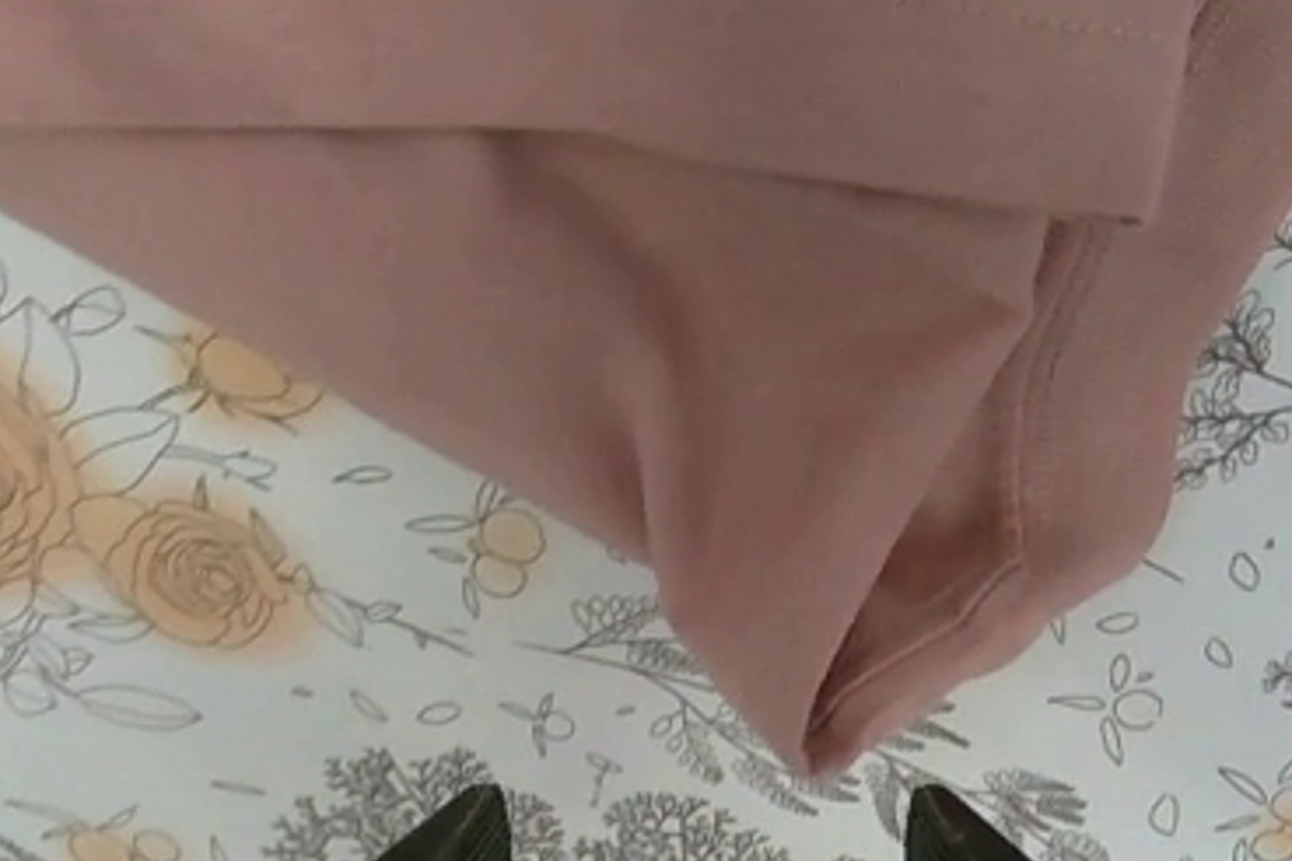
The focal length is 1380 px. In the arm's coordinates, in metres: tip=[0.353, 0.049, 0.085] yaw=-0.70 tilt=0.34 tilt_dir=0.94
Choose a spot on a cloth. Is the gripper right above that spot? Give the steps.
Cloth: pixel (779, 169)
Where the gripper would land: (717, 593)
Gap right in the picture ≈ 0.008 m
Gap up in the picture ≈ 0.056 m
Picture right, in the arm's axes = (cos(yaw), sin(yaw)) = (cos(-0.70), sin(-0.70)) = (0.765, -0.644)
Picture up, in the arm's axes = (-sin(yaw), cos(yaw)) = (0.644, 0.765)
Move = gap right × picture right + gap up × picture up = 0.008 × (0.765, -0.644) + 0.056 × (0.644, 0.765) = (0.042, 0.038) m
New position = tip + move = (0.353, 0.049) + (0.042, 0.038) = (0.395, 0.087) m
Distance to move = √(0.042² + 0.038²) = 0.057 m
Lined up (within 0.02 m)? 0.057 ≥ 0.02, so no
